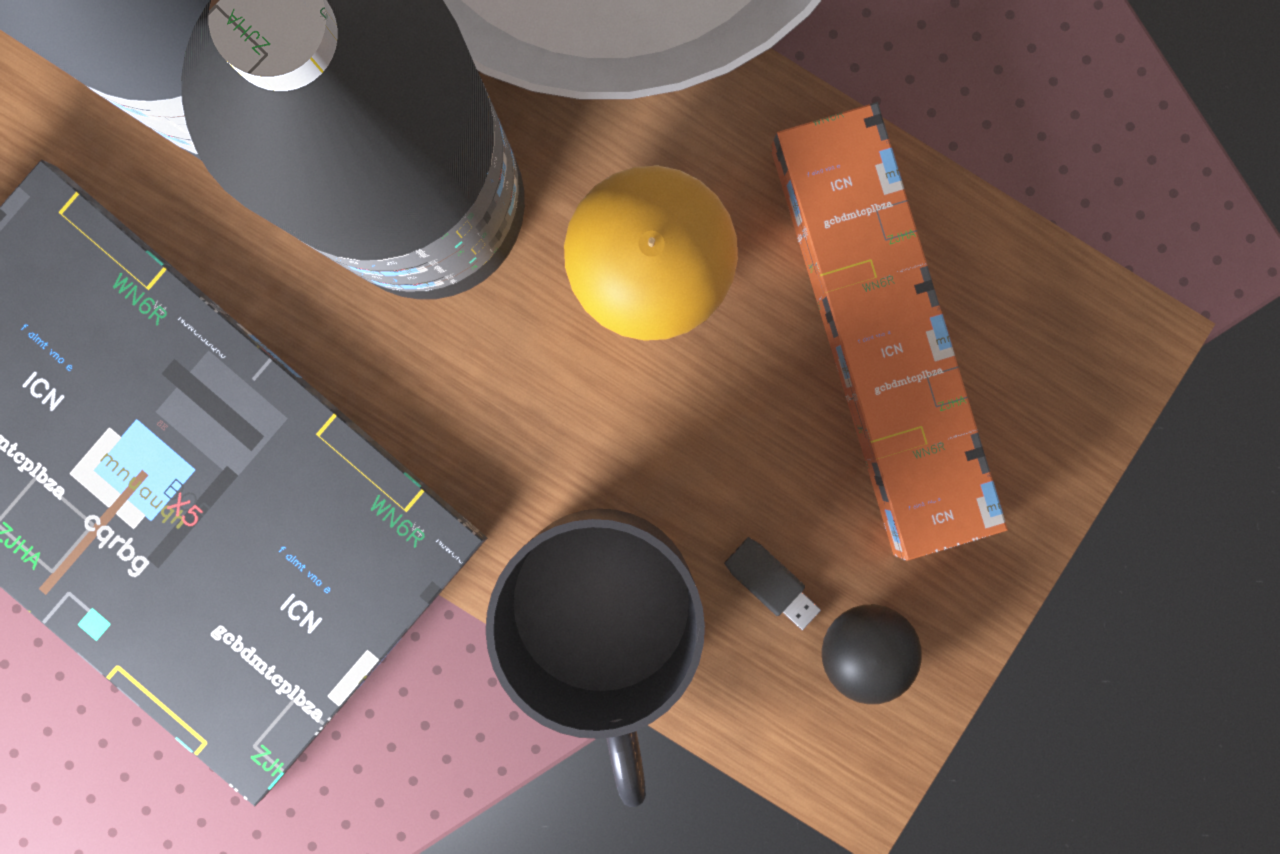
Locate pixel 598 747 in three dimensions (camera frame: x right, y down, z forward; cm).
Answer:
(-3.4, 26.6, 135.5)

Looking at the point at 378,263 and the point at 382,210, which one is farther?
the point at 378,263

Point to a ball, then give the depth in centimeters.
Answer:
(871, 654), 68.2 centimeters

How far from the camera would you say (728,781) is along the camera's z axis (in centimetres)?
135.5

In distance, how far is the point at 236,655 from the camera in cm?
70.4

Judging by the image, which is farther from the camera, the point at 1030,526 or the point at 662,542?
the point at 1030,526

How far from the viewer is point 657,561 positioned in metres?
0.721

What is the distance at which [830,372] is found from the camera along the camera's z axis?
0.726 meters

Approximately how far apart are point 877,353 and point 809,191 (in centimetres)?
7.4

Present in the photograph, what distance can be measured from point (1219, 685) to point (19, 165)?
3.406ft

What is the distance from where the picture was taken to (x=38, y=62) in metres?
0.728

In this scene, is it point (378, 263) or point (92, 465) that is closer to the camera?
point (378, 263)

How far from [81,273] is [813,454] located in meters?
0.328

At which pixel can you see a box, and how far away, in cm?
(194,497), 70.5 cm

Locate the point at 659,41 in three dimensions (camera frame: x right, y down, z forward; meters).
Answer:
(0.009, -0.171, 0.724)

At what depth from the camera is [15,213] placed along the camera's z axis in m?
0.706

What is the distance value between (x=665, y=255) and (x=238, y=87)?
0.807 feet

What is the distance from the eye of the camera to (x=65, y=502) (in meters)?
0.704

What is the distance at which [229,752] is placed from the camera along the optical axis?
0.703m
